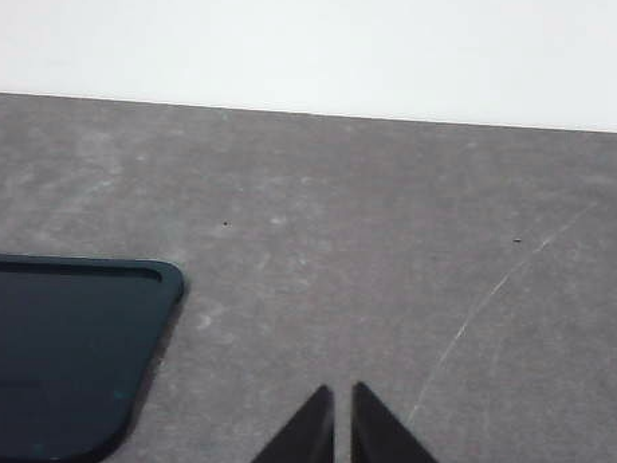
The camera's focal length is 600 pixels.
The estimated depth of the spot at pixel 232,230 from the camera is 18.1 in.
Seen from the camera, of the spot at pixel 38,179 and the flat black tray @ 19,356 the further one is the spot at pixel 38,179.
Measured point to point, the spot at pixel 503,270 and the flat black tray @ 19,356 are 12.1 in apart.
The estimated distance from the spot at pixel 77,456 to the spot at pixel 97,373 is 2.1 in.
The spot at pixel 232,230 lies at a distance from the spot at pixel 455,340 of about 7.5 in.
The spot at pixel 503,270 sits 16.6 in from the camera.
